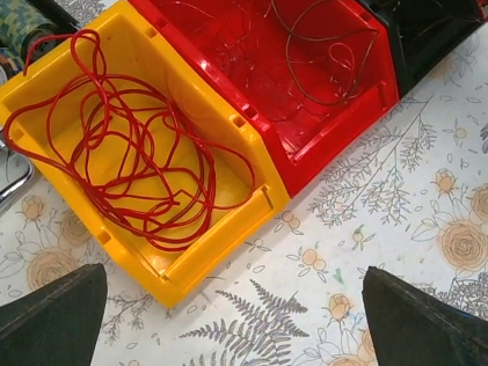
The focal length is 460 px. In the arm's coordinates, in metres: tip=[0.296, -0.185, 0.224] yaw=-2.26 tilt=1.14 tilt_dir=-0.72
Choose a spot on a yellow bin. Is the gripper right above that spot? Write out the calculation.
Yellow bin: pixel (136, 50)
Where the gripper would land: (222, 315)
Error right in the picture: about -0.067 m
Error up in the picture: about 0.186 m
Picture right, in the arm's axes = (cos(yaw), sin(yaw)) = (cos(-2.26), sin(-2.26)) = (-0.636, -0.772)
Picture up, in the arm's axes = (-sin(yaw), cos(yaw)) = (0.772, -0.636)
Move = error right * picture right + error up * picture up = -0.067 * (-0.636, -0.772) + 0.186 * (0.772, -0.636) = (0.186, -0.067) m
Target = tip + move = (0.296, -0.185) + (0.186, -0.067) = (0.482, -0.252) m
Length of the move = sqrt(0.186^2 + (-0.067)^2) = 0.198 m
Lined up (within 0.02 m)? 0.198 >= 0.02, so no
